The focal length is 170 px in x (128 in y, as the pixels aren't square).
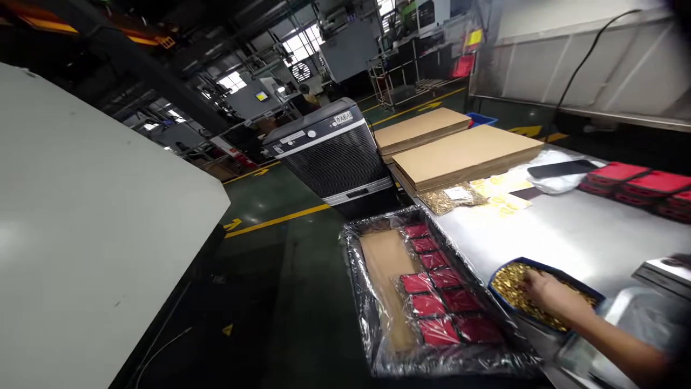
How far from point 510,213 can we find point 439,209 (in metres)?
0.252

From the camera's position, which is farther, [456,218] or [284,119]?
[284,119]

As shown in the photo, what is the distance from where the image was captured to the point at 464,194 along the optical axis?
0.726 metres

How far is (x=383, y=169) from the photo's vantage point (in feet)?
4.136

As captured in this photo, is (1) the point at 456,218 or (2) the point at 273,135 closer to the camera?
(1) the point at 456,218

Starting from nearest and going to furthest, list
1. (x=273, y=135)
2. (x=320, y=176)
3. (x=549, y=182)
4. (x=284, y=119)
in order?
(x=549, y=182), (x=273, y=135), (x=320, y=176), (x=284, y=119)

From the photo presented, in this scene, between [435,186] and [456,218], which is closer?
[456,218]

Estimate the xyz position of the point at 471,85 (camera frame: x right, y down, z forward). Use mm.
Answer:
(730, -815, 944)

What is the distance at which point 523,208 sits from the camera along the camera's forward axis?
0.660m

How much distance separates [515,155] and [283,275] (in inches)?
77.11

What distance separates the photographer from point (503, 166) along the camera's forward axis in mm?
728

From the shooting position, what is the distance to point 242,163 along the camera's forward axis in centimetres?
425.3

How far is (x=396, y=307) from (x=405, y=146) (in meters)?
0.979

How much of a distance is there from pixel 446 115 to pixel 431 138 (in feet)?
0.845

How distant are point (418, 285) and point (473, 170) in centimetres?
66.0

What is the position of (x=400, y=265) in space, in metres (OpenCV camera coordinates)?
(0.242, 0.395, 0.697)

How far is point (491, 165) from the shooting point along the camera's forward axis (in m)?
0.729

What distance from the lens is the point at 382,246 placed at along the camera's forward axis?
774mm

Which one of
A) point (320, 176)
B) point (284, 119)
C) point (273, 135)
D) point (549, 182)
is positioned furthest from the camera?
point (284, 119)

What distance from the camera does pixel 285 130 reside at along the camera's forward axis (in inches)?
37.21

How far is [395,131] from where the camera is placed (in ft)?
3.707

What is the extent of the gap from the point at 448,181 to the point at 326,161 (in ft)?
2.320

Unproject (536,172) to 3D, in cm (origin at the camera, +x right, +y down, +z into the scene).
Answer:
(78.9, -11.6, 67.7)
